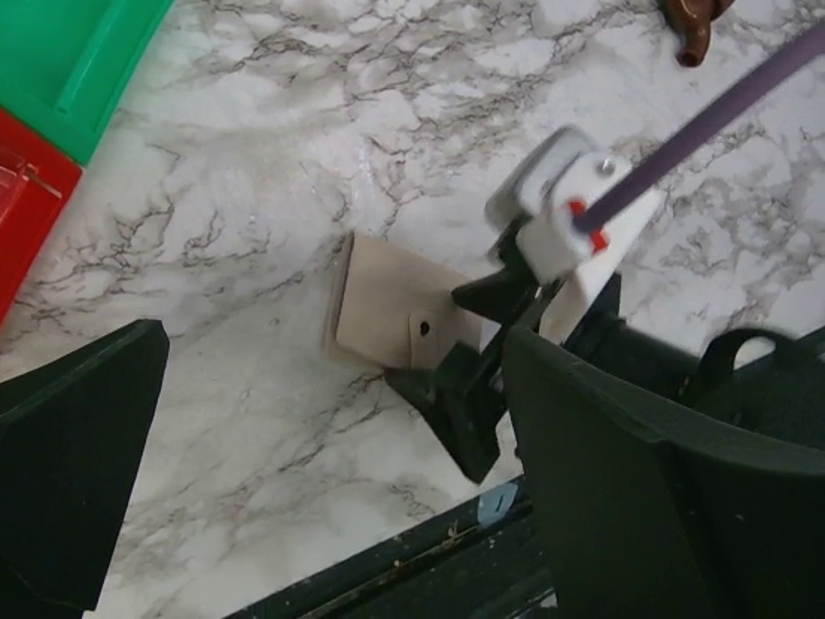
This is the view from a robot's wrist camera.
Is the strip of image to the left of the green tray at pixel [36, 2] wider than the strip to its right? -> No.
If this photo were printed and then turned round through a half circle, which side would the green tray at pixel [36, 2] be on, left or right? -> Right.
